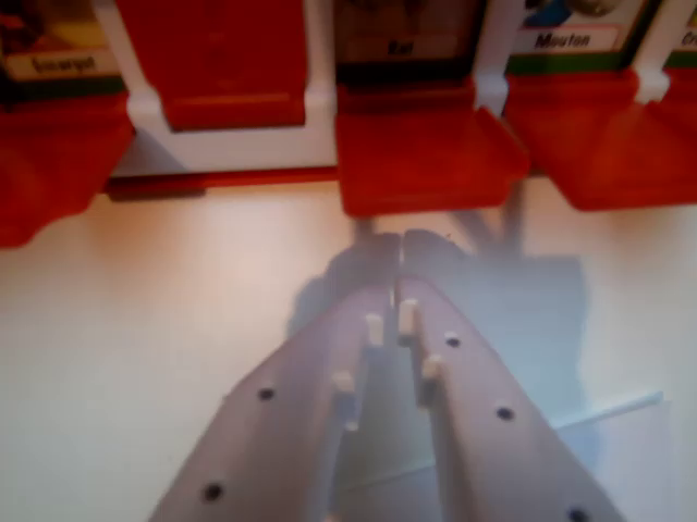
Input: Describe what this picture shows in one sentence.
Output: A pale two-fingered gripper reaches over a light surface toward a white frame with red flaps, some of them open below picture cards labelled in French.
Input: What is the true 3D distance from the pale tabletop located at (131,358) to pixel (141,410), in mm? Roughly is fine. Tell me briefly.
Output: About 14mm, straight-line.
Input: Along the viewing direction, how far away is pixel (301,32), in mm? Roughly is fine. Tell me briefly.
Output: Roughly 61mm from the viewpoint.
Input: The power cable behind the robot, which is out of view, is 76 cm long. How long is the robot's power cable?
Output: The power cable is 76 cm long.
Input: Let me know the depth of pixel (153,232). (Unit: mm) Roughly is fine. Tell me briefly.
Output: Around 92mm.
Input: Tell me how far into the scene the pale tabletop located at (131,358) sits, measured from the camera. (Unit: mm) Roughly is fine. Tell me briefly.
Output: Looks like 94mm.
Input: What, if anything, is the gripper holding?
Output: The gripper isn't holding anything.
